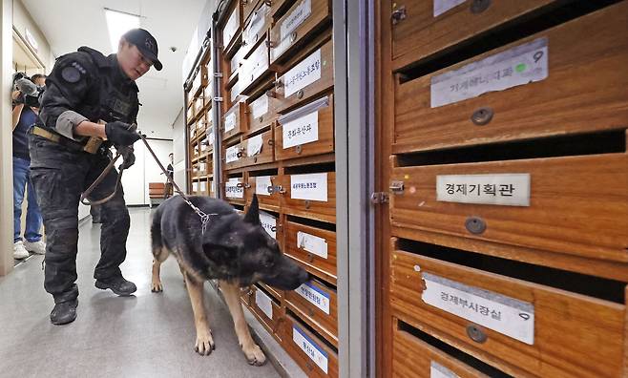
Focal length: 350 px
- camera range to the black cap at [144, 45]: 78.7 in
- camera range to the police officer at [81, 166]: 79.2 in
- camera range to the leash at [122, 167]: 82.7 in
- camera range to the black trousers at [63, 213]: 75.5 in
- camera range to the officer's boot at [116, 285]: 88.9 in
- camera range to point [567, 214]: 29.2 in
